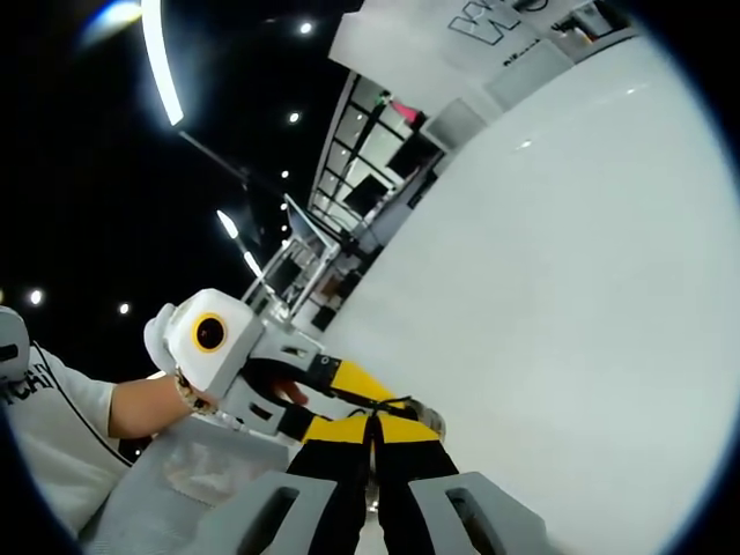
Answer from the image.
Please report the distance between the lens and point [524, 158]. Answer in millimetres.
276 millimetres
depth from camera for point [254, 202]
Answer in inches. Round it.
26 inches
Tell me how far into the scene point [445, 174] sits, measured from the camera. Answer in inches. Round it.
30 inches
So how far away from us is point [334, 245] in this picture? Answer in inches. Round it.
30 inches
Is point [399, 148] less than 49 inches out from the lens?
no
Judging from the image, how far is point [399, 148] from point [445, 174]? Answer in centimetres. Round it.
268 centimetres
